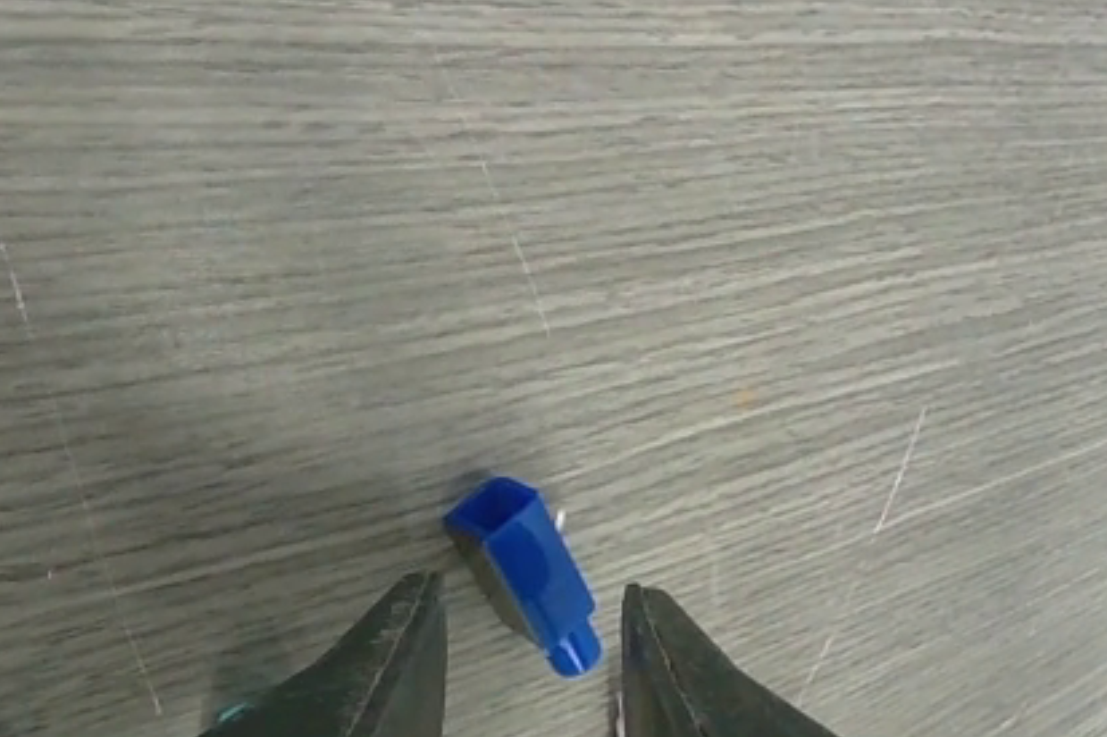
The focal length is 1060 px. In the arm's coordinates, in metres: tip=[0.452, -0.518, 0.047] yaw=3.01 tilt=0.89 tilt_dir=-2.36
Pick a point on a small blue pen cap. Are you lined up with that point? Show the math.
Small blue pen cap: at (505, 531)
Where the gripper would land if it went straight down: (503, 588)
Offset right in the picture ~ 0.001 m
Offset up in the picture ~ 0.008 m
Picture right, in the arm's axes = (cos(yaw), sin(yaw)) = (cos(3.01), sin(3.01)) = (-0.991, 0.131)
Picture up, in the arm's axes = (-sin(yaw), cos(yaw)) = (-0.131, -0.991)
Move = offset right * picture right + offset up * picture up = 0.001 * (-0.991, 0.131) + 0.008 * (-0.131, -0.991) = (-0.002, -0.008) m
Target = tip + move = (0.452, -0.518) + (-0.002, -0.008) = (0.450, -0.526) m
Distance to move = sqrt((-0.002)**2 + (-0.008)**2) = 0.008 m
Lined up (within 0.02 m)? 0.008 < 0.02, so yes
